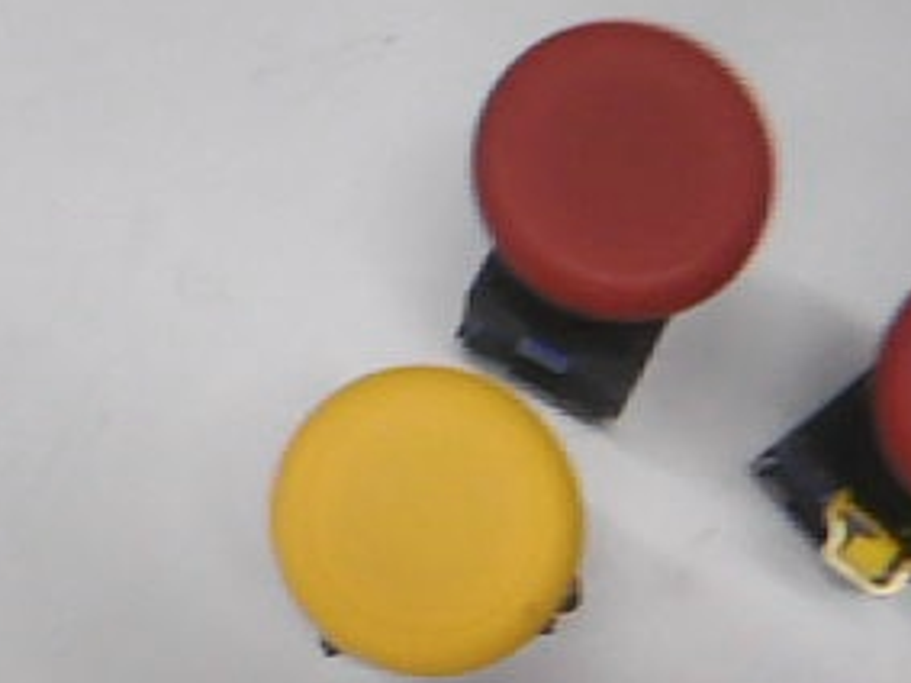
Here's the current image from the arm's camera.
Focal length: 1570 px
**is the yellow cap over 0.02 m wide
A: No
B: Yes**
B

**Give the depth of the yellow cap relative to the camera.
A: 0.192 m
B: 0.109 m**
A

